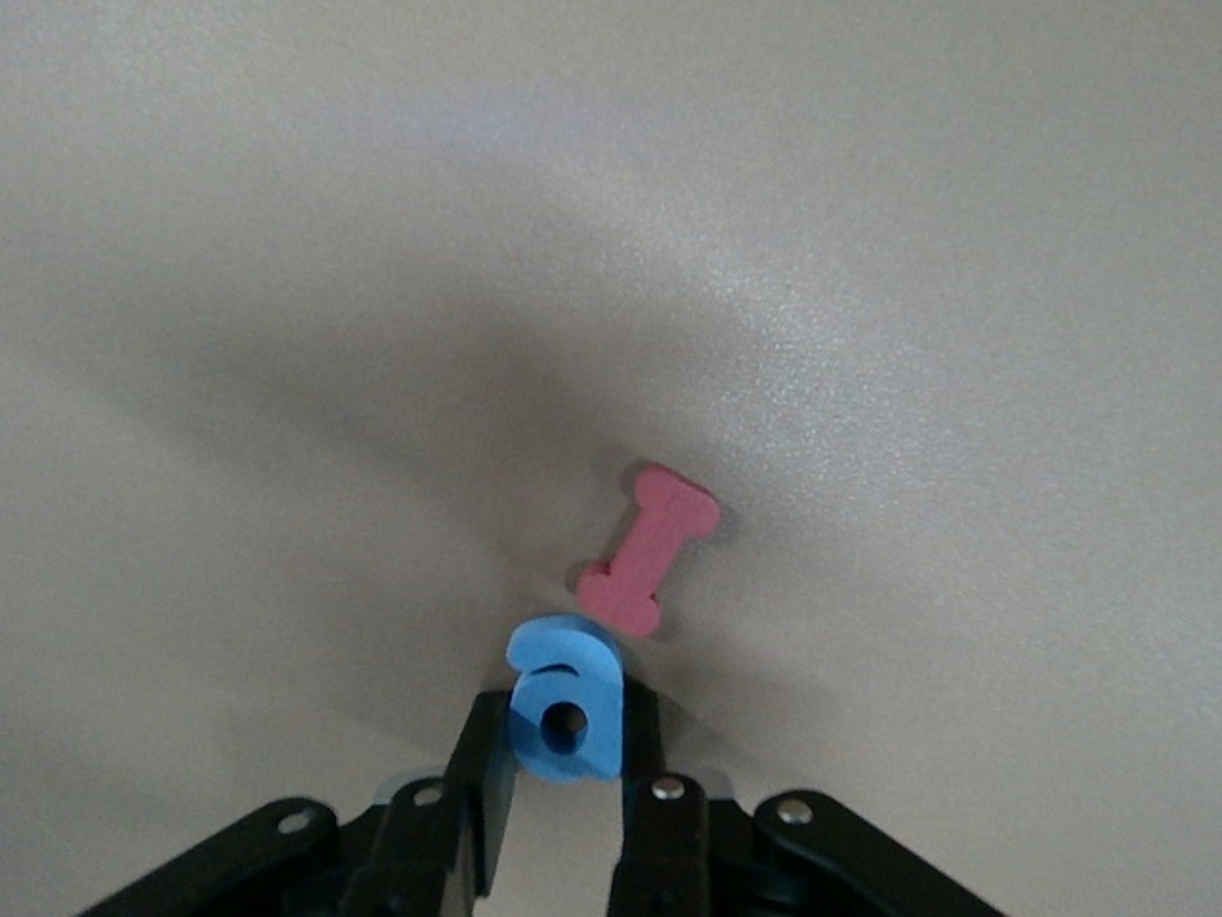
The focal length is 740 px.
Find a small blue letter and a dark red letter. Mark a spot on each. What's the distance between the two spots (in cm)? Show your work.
Small blue letter: at (566, 703), depth ≈ 15.1 cm
Dark red letter: at (650, 551), depth ≈ 14.3 cm
Gap in the image plane ≈ 3.6 cm
Depth gap = 15.1 − 14.3 = 0.8 cm
Distance = √(gap in the image plane² + depth gap²) = √(3.6² + 0.8²) = 3.7 cm
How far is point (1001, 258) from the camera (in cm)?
14.3
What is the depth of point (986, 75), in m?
0.139
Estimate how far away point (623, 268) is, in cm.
14.3
